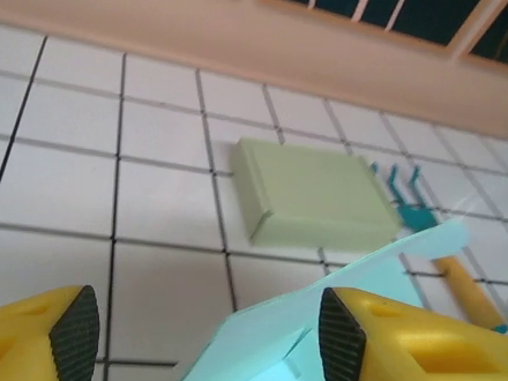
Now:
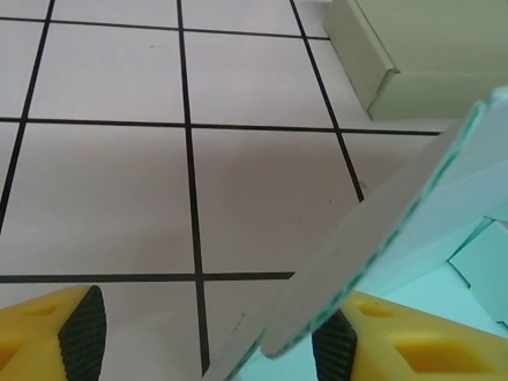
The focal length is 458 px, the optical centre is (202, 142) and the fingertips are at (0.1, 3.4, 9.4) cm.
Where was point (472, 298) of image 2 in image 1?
out of view
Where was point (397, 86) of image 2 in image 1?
[271, 224]
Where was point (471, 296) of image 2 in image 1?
out of view
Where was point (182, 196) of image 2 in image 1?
[102, 296]
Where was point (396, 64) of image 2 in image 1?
[272, 207]
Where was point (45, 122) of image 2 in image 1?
[1, 227]
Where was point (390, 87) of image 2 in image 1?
[267, 223]
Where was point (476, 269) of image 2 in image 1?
[304, 361]
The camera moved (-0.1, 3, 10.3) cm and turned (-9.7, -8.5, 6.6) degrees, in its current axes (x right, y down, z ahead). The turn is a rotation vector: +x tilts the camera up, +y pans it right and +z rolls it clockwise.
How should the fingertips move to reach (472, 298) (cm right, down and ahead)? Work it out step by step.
Match in image 1: out of view, so can't triangulate
Estimated depth ~ 22.7 cm
Right of the camera ~ 13.6 cm
Down from the camera ~ 7.8 cm
Offset = (right, down, depth) - fingertips = (13.6, 7.8, 22.7) - (0.1, 3.4, 9.4) = (13.5, 4.4, 13.3) cm
Is that point where the fingertips would close? no
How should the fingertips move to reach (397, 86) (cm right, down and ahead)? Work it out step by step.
Match in image 1: (271, 224)
Lens distortion: small
Without the rotation = (271, 224) rotated by (9.7, 8.5, -6.6) degrees = (346, 135)
Shift in x = 346 - 397 = -51 px
Pixels from centre = 346 - 202 = 144 px
Depth = (focal length * move right - pixels from centre * move ahead) / shift = (458 * (-0.1) - 144 * 10.3) / (-51) = (-45.8 - 1483.2) / (-51) = -1529 / (-51) = 30.0 cm
Right of the camera = (x - centre x) * depth / focal length = (397 - 202) * 30.0 / 458 = 12.8 cm
Down from the camera = (y - centre y) * depth / focal length = (86 - 142) * 30.0 / 458 = -3.7 cm
Offset = (right, down, depth) - fingertips = (12.8, -3.7, 30.0) - (0.1, 3.4, 9.4) = (12.7, -7.1, 20.6) cm
Is that point where the fingertips would close? no
